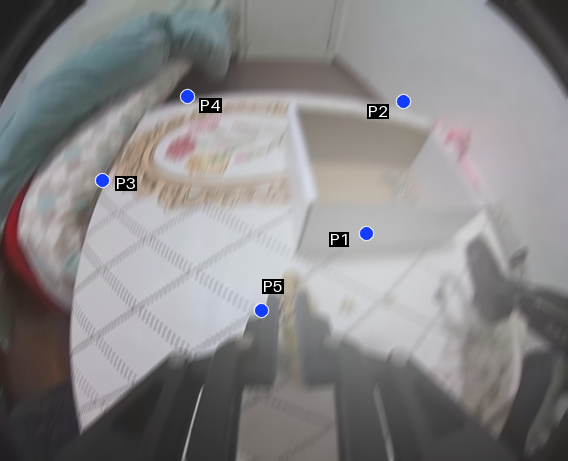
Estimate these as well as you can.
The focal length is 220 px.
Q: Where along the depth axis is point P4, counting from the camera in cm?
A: Around 108.5 cm.
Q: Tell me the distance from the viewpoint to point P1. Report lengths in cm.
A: Somewhere near 16.3 cm.
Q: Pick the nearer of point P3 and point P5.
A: Point P5 is in front.
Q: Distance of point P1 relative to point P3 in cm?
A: Looks like 36.0 cm.
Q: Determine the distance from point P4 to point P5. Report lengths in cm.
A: 148.4 cm or so.
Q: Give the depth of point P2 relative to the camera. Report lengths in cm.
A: 91.2 cm.
